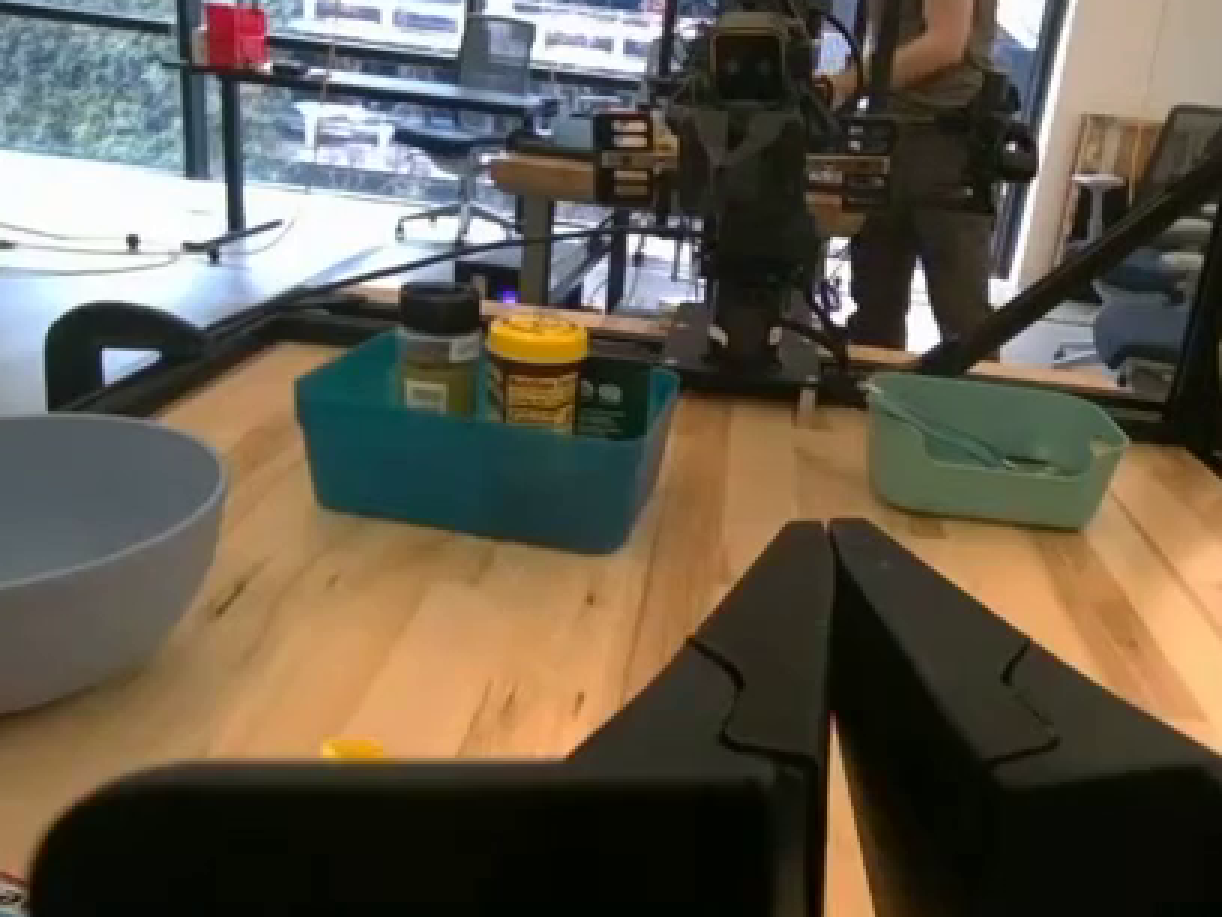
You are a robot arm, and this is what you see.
If told to leave out the narrower object, which of the teal bin seen at [1052, 430] or the yellow-lidded jar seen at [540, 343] would you keep?
=> the teal bin
Would the yellow-lidded jar take up more room on the table than the teal bin seen at [1052, 430]?
=> no
